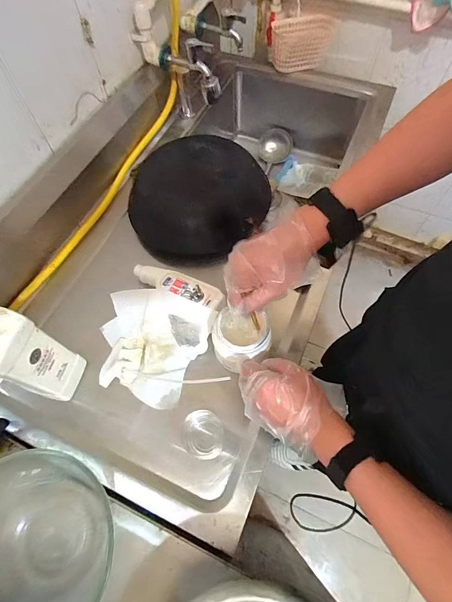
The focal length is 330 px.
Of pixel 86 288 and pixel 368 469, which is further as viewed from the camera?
pixel 86 288

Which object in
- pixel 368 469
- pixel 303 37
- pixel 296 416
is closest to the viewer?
pixel 368 469

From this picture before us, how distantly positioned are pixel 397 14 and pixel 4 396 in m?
1.282

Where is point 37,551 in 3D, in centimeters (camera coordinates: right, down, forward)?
(-26.1, 34.7, 45.7)

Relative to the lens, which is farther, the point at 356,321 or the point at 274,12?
the point at 356,321

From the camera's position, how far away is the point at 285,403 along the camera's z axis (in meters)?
0.398

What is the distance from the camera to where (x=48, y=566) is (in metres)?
0.448

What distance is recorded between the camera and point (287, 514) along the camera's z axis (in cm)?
111.6

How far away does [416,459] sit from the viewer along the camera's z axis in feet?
1.122

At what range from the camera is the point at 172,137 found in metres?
0.929

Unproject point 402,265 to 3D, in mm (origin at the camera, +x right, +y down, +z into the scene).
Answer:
(832, -170, 1560)

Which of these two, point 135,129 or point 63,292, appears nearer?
point 63,292

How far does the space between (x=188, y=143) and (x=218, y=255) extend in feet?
0.812

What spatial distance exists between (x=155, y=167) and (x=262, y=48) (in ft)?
2.336

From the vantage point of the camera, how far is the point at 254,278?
0.386m

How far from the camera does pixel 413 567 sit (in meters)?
0.281

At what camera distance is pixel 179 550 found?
1.550 ft

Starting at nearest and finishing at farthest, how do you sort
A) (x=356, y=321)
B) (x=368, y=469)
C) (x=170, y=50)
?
(x=368, y=469)
(x=170, y=50)
(x=356, y=321)

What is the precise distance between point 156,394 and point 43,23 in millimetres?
670

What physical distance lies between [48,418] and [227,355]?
34.0 centimetres

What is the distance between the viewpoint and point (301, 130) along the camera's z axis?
43.73 inches

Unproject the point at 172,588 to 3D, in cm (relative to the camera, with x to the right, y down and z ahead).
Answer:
(-7.4, 39.6, 45.4)

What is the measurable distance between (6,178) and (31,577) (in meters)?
0.627
